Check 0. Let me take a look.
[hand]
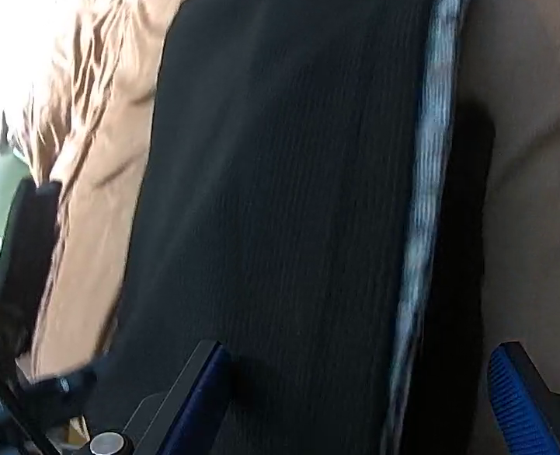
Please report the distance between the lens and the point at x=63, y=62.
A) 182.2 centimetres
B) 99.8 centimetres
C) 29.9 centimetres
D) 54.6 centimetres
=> B
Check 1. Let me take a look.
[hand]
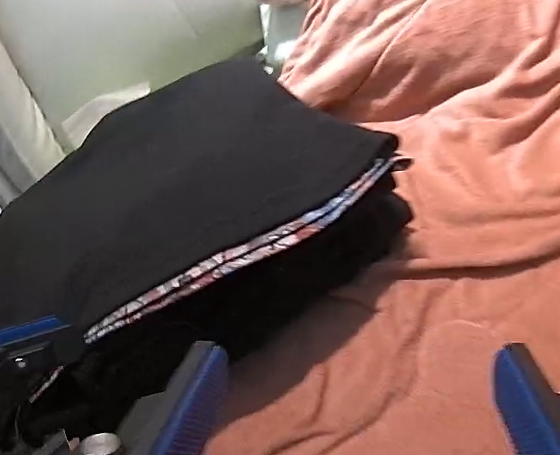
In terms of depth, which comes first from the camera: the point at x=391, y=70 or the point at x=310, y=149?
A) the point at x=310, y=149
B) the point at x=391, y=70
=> A
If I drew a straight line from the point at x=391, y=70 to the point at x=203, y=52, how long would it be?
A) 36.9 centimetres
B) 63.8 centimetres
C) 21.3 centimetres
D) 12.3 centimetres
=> A
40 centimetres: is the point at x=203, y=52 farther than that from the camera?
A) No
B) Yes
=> B
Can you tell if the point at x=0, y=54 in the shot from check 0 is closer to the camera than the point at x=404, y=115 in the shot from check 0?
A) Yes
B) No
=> B
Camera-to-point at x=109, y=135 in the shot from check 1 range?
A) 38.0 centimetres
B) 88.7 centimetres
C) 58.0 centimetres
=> A
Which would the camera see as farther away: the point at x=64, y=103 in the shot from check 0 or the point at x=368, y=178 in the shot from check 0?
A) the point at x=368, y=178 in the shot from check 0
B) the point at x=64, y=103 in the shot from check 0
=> B
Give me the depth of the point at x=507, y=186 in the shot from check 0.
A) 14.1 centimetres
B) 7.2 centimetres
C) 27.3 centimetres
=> A
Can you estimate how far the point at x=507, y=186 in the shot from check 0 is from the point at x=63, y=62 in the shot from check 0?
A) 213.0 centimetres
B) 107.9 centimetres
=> B
